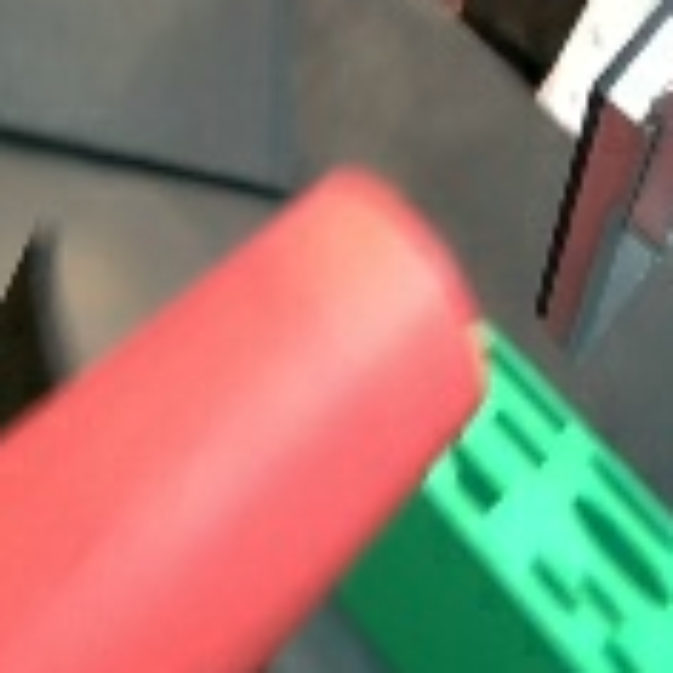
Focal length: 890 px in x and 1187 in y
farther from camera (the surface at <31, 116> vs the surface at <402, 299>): the surface at <31, 116>
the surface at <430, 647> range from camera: 31.6 centimeters
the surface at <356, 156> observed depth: 62.8 centimeters
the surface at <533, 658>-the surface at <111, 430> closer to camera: the surface at <111, 430>
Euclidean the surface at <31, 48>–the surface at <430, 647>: 27.8 centimeters
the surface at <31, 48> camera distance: 42.0 centimeters
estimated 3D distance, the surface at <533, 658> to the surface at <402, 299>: 15.7 centimeters
